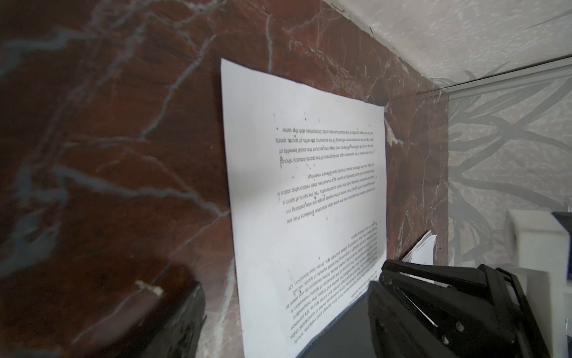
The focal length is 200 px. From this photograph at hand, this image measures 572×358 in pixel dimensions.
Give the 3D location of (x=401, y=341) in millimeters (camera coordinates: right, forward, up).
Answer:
(39, 67, -51)

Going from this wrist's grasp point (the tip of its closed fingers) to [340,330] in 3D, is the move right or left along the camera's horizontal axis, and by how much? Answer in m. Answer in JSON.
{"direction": "right", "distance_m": 0.052}

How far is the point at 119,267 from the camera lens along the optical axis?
0.076m

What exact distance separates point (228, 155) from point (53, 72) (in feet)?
0.210

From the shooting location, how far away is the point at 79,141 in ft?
0.224

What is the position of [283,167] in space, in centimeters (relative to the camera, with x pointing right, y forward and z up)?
(-0.1, 13.3, 0.7)

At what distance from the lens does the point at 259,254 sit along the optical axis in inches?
4.76

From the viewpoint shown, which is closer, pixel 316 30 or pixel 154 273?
pixel 154 273

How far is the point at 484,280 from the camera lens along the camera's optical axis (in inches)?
6.75

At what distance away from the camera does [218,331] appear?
10.3 cm

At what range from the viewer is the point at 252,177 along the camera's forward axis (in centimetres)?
11.6

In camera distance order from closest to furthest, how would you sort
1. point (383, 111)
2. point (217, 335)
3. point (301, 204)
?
point (217, 335)
point (301, 204)
point (383, 111)

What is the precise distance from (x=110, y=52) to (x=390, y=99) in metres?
0.276

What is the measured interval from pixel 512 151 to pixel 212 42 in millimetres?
743

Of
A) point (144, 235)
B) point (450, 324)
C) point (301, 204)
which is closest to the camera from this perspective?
point (144, 235)

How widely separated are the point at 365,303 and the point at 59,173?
0.255 m

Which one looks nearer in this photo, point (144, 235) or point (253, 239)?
point (144, 235)

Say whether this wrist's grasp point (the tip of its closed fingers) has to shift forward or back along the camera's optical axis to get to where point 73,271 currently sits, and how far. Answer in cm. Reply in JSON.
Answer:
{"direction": "back", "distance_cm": 2.6}

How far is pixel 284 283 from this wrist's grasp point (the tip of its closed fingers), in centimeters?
4.4

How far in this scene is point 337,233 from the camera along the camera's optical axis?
17.9cm

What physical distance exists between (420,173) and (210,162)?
38.9 cm

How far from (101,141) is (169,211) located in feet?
0.111

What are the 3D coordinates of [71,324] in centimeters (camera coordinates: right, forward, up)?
(-7.2, 6.8, -4.6)

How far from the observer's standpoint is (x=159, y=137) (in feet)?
0.277

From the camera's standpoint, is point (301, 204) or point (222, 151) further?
point (301, 204)

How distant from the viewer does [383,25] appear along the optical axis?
0.259m

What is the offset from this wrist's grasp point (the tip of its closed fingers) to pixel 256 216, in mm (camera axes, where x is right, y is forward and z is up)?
(-16, 25, 30)
